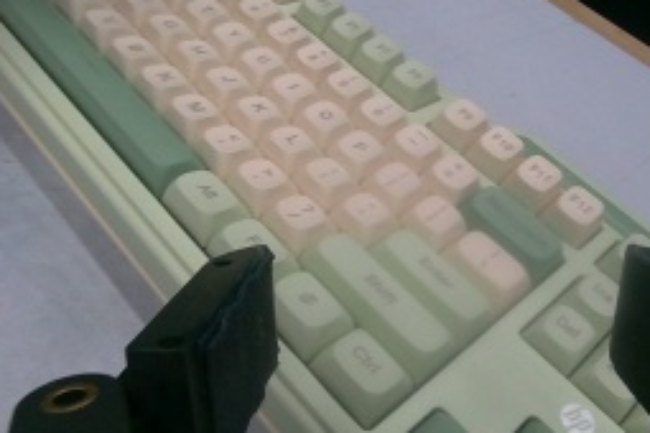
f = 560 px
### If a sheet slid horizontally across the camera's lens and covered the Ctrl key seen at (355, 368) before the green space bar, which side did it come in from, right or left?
Right

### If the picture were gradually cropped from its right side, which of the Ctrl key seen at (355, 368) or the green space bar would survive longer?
The green space bar

